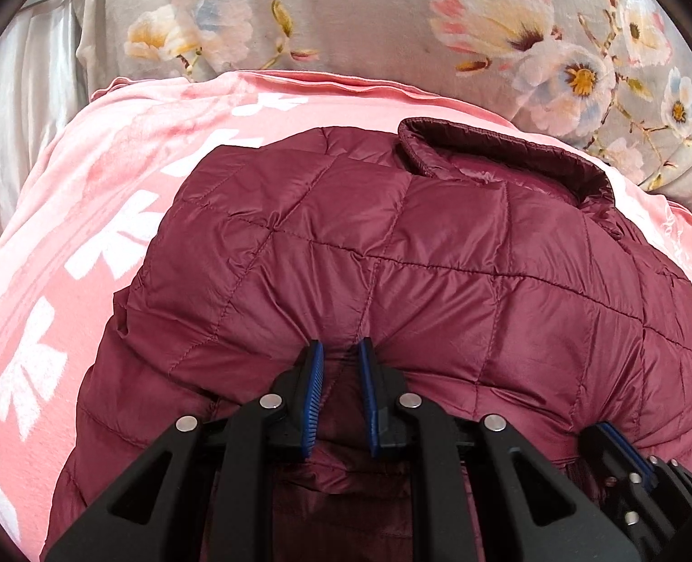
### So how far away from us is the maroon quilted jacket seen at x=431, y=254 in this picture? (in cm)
13.1 cm.

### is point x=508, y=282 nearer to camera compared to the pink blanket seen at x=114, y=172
Yes.

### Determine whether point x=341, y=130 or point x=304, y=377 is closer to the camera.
Point x=304, y=377.

